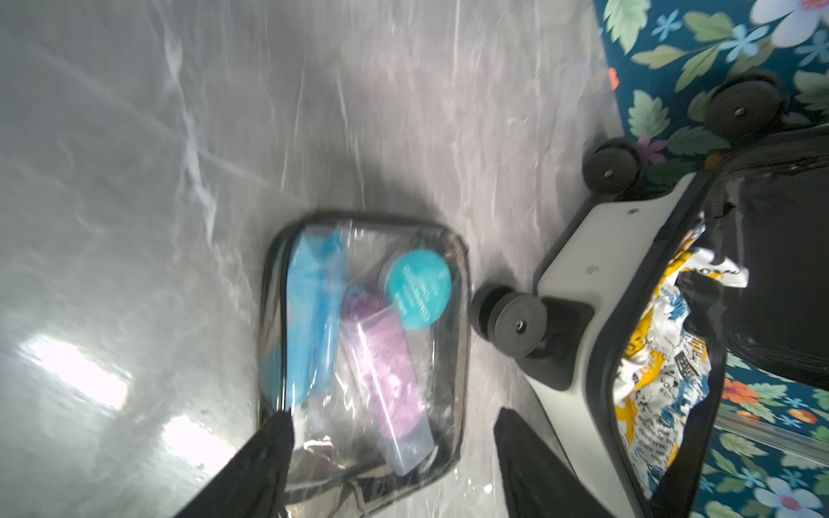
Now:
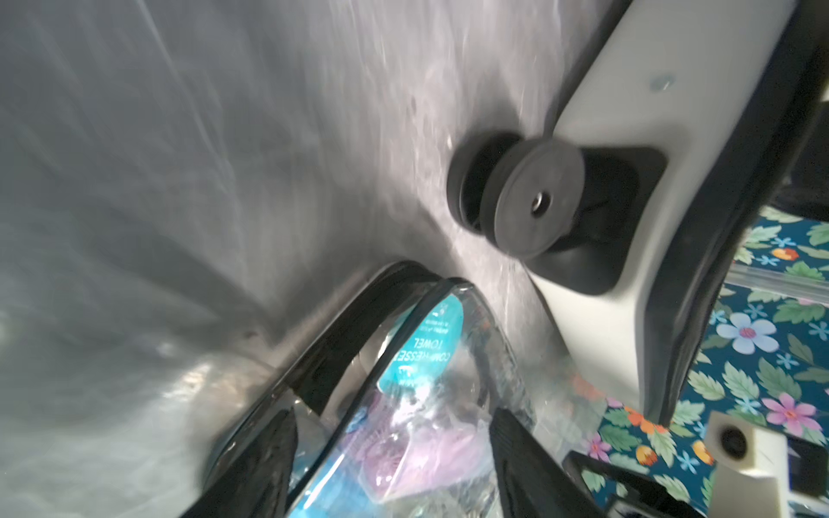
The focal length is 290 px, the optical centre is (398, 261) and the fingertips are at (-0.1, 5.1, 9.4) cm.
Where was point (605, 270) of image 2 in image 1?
[564, 373]
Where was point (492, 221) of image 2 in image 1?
[493, 332]
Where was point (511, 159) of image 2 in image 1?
[504, 300]
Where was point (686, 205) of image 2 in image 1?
[599, 338]
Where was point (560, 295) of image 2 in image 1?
[543, 391]
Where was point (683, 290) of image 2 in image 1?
[600, 386]
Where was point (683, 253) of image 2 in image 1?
[598, 365]
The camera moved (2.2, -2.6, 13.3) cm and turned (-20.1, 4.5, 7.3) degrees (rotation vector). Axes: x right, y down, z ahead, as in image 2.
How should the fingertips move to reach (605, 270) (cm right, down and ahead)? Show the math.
In image 1: (564, 373)
Lens distortion: small
Without the rotation = (564, 373) rotated by (20.1, -4.5, -7.3) degrees = (532, 246)
Parallax in x = 532 - 605 = -73 px
Pixels from centre = 532 - 398 = 134 px
Depth = (focal length * move right - pixels from centre * move ahead) / parallax = (290 * 2.2 - 134 * 13.3) / (-73) = (638 - 1782.2) / (-73) = -1144.2 / (-73) = 15.7 cm
Right of the camera = (x - centre x) * depth / focal length = (605 - 398) * 15.7 / 290 = 11.2 cm
Down from the camera = (y - centre y) * depth / focal length = (270 - 261) * 15.7 / 290 = 0.5 cm
Offset = (right, down, depth) - fingertips = (11.2, 0.5, 15.7) - (-0.1, 5.1, 9.4) = (11.3, -4.6, 6.3) cm
Between the fingers? no
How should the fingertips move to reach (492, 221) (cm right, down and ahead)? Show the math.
In image 1: (493, 332)
Lens distortion: small, but non-square pixels can throw off triangulation
Depth by eye ~ 13.6 cm
Right of the camera = (x - centre x) * depth / focal length = (492 - 398) * 13.6 / 290 = 4.4 cm
Down from the camera = (y - centre y) * depth / focal length = (221 - 261) * 13.6 / 290 = -1.9 cm
Offset = (right, down, depth) - fingertips = (4.4, -1.9, 13.6) - (-0.1, 5.1, 9.4) = (4.5, -7.0, 4.2) cm
Between the fingers? no
